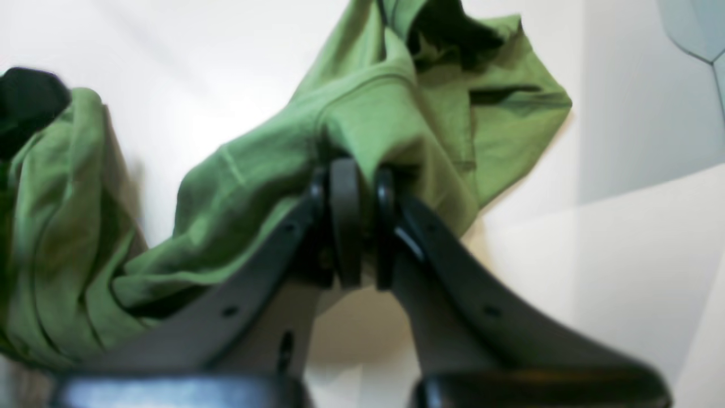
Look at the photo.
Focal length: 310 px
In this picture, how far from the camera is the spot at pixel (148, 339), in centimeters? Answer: 5.1
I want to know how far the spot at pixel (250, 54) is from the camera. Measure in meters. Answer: 0.270
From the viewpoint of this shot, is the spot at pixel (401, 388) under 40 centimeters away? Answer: Yes.
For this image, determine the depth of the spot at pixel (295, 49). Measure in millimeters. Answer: 274
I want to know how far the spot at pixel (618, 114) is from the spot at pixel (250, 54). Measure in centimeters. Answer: 32.5
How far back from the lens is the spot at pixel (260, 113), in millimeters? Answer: 255
